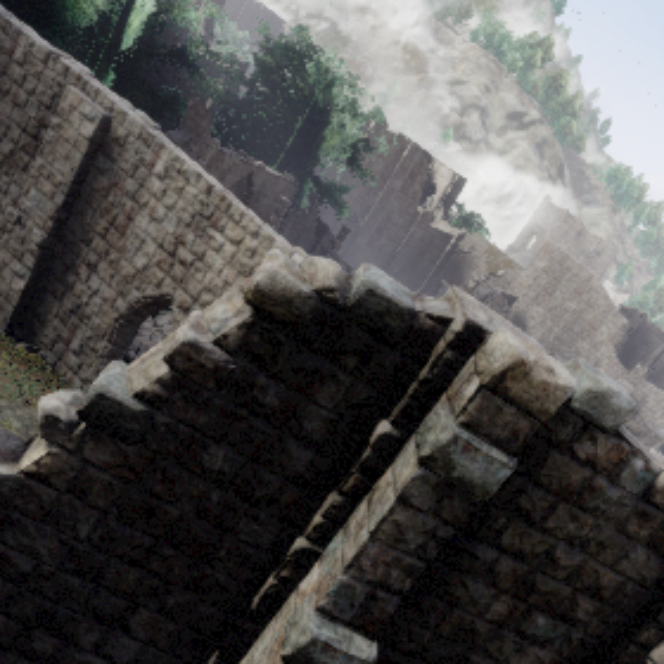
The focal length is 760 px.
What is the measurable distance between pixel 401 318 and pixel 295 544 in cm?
275

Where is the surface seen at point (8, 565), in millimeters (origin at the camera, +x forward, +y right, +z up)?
(8773, -3623, -2691)

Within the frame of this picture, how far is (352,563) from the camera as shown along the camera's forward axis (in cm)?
728

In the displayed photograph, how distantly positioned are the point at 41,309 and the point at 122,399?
14410mm

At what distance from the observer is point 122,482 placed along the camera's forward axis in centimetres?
845

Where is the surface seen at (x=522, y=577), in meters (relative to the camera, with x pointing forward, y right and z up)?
(8.66, 2.33, -2.98)

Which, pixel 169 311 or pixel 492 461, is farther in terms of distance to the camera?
pixel 169 311

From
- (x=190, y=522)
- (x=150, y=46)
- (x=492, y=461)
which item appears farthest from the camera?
(x=150, y=46)

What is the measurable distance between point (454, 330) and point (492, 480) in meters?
1.56

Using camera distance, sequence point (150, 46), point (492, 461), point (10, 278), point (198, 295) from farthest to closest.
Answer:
point (150, 46), point (10, 278), point (198, 295), point (492, 461)

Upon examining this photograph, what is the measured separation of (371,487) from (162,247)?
12.9 m

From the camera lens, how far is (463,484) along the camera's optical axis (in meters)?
7.03

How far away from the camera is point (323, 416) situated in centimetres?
818

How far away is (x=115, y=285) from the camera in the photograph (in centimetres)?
2035

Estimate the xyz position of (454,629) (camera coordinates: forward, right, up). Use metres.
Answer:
(8.90, 1.52, -3.72)

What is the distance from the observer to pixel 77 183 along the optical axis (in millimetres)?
20726

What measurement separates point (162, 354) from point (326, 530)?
252 cm

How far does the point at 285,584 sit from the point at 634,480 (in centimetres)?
421

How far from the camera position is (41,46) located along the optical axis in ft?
70.2

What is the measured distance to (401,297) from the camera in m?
7.89

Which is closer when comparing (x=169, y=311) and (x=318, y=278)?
(x=318, y=278)

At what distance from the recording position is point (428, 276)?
7987 centimetres

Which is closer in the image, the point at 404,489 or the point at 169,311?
the point at 404,489
